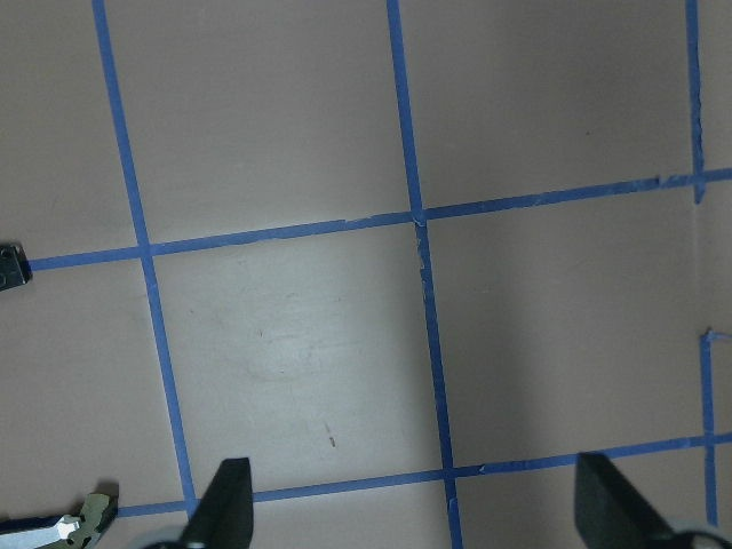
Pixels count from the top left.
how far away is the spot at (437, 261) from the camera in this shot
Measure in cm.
approximately 46.4 centimetres
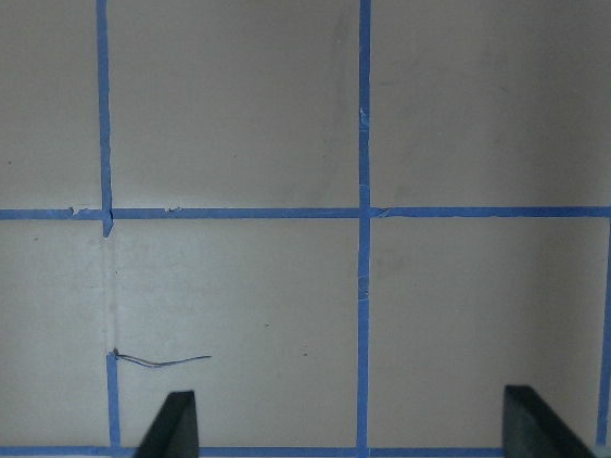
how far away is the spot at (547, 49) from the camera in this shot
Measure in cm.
approximately 46.0 centimetres
